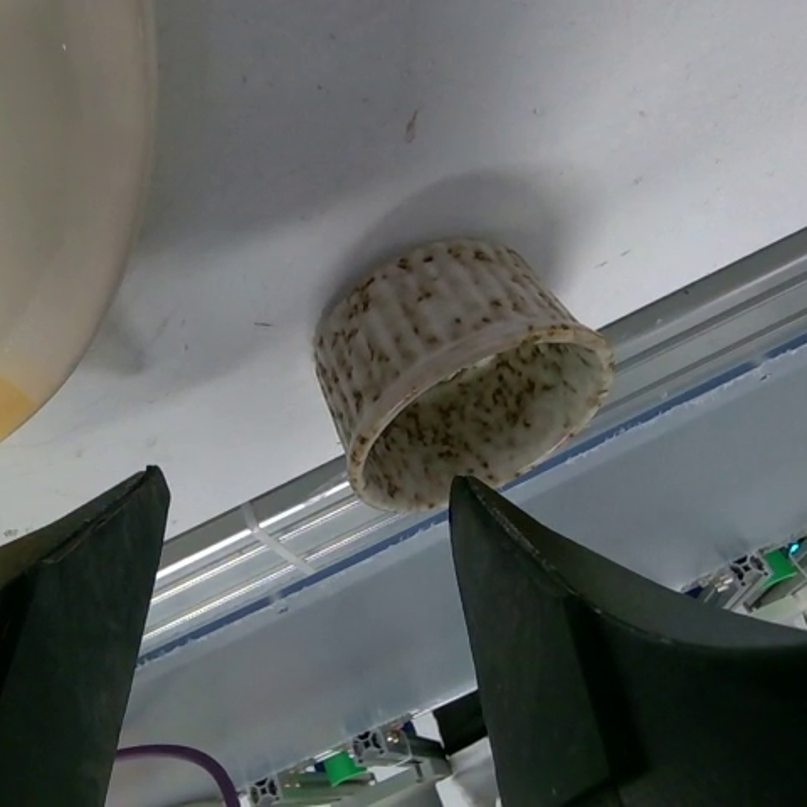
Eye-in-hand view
[request] which way does the tiny fleck at column 412, row 123 need to move to get to the rail at column 738, row 303? left or right?
[reply] right
[request] Destination is the rail at column 738, row 303. Moving the tiny fleck at column 412, row 123 there: closer to the camera or farther from the camera?
[reply] farther
[request] Up or down in the image: which way must the rail at column 738, row 303 move to reach the tiny fleck at column 412, row 123?
[reply] up
